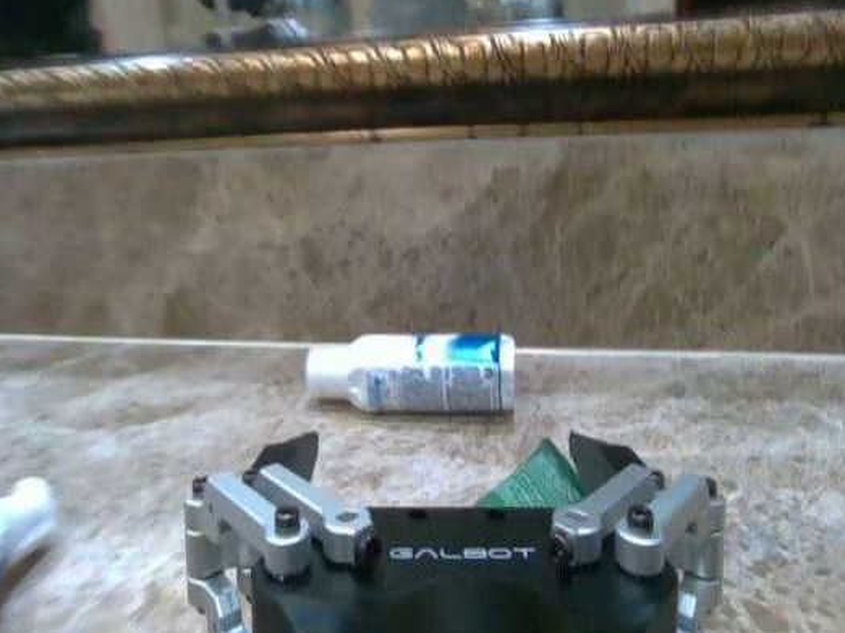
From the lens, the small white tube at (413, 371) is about 13.4 in away.
